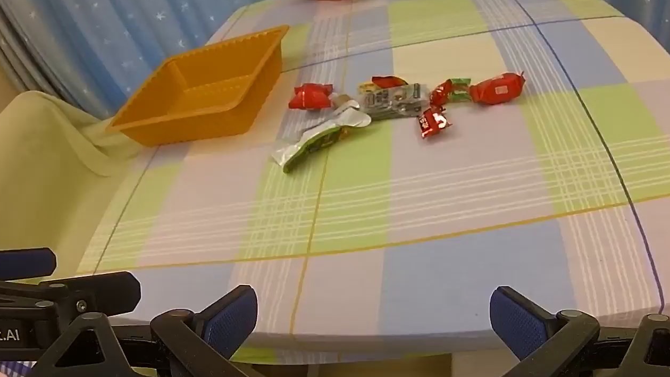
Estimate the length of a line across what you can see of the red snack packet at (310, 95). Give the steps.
Actual span: about 4.4 cm
Opposite edges: (294, 95), (329, 97)
Apparent span = sqrt((329 - 294)^2 + (97 - 95)^2) = 35 px
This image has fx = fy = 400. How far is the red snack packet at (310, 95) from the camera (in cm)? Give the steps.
Depth = focal length * actual span / apparent span = 400 * 4.4 / 35 = 50.3 cm
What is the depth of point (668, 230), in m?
0.270
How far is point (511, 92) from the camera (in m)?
0.410
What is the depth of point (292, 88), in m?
0.563
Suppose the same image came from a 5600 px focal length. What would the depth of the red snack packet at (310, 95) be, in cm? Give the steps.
Depth = focal length * actual span / apparent span = 5600 * 4.4 / 35 = 704.0 cm
